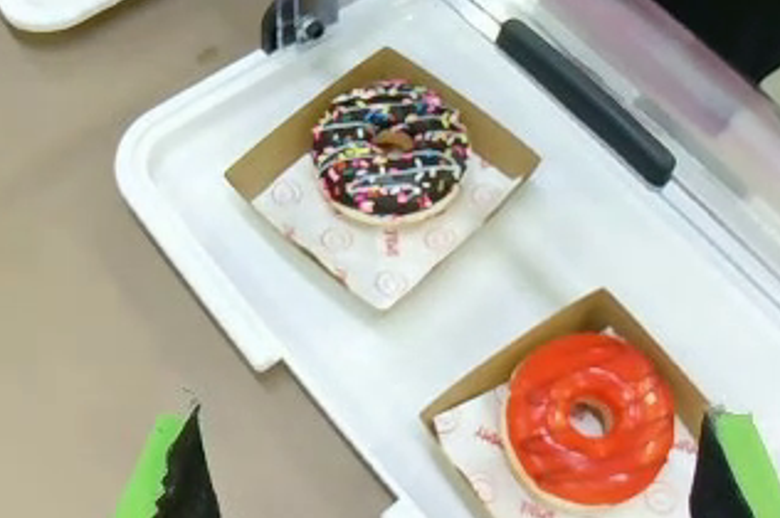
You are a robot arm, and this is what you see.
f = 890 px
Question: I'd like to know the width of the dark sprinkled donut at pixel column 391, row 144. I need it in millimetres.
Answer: 90 mm

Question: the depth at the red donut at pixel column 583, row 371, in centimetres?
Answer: 45.3 cm

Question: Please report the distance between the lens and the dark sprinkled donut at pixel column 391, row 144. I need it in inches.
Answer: 20.5 in

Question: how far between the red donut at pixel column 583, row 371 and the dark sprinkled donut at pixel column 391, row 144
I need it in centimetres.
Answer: 17.3 cm

